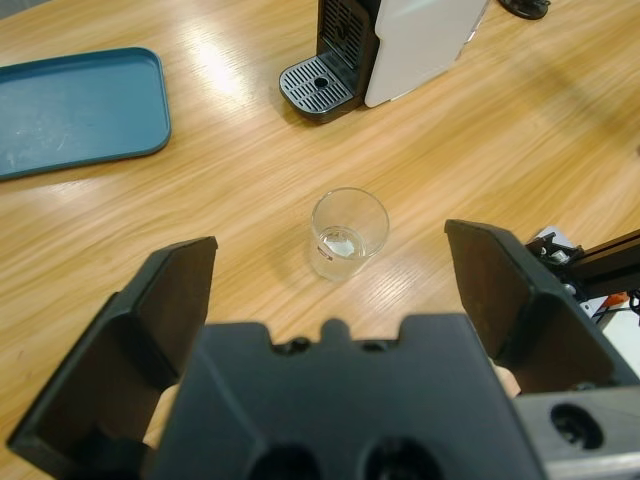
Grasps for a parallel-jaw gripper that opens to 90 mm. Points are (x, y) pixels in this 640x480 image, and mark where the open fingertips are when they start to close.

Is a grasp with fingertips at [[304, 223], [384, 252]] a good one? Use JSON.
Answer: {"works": true}

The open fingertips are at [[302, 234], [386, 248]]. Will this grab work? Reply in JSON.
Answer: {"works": true}

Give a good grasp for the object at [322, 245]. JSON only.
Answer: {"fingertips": [[305, 214], [386, 253]]}

